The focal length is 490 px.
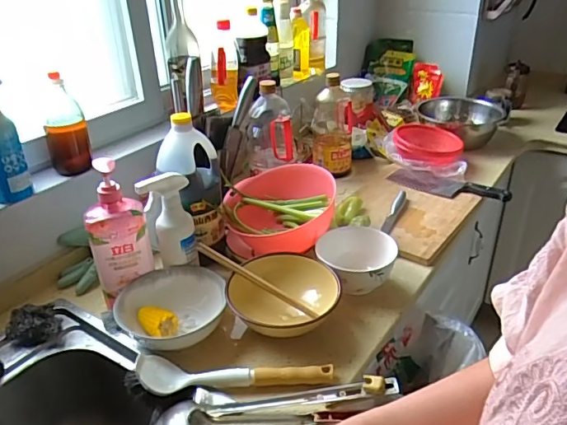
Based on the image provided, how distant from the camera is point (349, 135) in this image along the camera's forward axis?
1.24 meters

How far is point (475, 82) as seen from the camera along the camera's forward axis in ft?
7.08

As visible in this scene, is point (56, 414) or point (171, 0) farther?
point (171, 0)

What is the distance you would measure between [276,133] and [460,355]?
56.8cm

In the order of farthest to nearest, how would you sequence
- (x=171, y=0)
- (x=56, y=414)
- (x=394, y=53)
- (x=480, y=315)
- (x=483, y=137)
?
1. (x=480, y=315)
2. (x=394, y=53)
3. (x=483, y=137)
4. (x=171, y=0)
5. (x=56, y=414)

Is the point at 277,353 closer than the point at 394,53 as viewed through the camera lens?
Yes

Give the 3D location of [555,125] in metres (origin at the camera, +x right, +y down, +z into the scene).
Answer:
(0.835, -0.267, 1.516)

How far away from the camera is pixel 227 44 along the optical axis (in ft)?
3.59

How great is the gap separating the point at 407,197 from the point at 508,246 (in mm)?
842

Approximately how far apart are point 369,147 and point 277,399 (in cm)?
79.7

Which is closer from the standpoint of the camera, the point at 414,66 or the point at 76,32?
the point at 76,32

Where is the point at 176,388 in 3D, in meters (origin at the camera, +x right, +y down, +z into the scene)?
(-0.145, 0.240, 0.673)

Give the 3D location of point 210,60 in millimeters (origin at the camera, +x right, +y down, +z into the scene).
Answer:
(-166, -346, 1126)

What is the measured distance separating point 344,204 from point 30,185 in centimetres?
59.3

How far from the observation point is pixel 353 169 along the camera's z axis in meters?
1.25

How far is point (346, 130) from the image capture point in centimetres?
123.3

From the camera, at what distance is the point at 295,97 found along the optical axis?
1343mm

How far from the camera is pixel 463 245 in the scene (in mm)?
1290

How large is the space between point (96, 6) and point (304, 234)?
561mm

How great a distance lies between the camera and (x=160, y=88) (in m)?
1.04

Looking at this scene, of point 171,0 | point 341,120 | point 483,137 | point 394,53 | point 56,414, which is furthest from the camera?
point 394,53

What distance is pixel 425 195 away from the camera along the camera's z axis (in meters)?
1.12

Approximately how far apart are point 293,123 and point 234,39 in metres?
0.29
